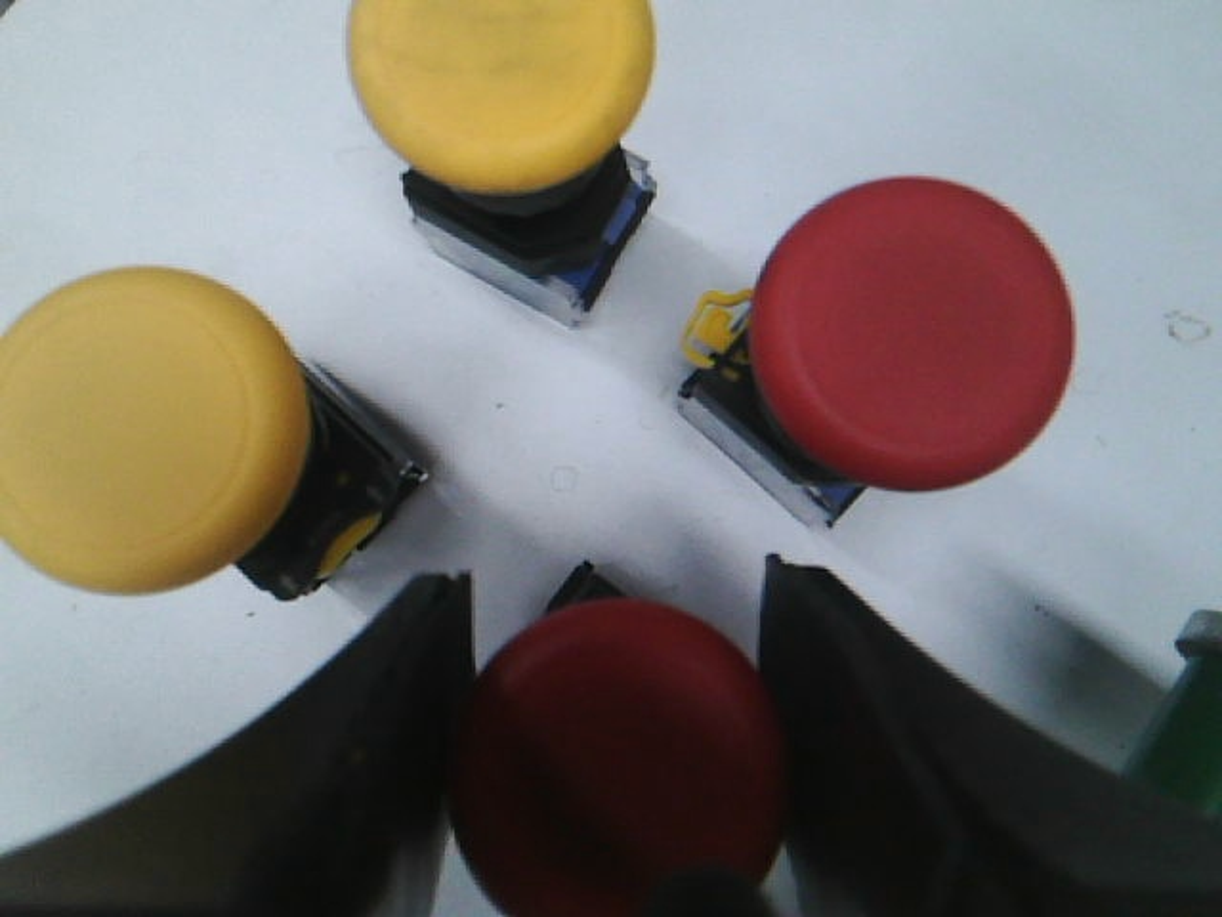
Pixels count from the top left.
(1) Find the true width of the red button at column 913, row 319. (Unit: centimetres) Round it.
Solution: It's about 4 cm across.
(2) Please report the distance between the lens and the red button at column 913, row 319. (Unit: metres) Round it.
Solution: Around 0.11 m.
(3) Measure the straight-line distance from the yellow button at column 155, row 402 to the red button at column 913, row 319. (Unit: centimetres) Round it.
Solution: Approximately 9 cm.
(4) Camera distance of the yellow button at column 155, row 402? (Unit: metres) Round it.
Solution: Maybe 0.11 m.
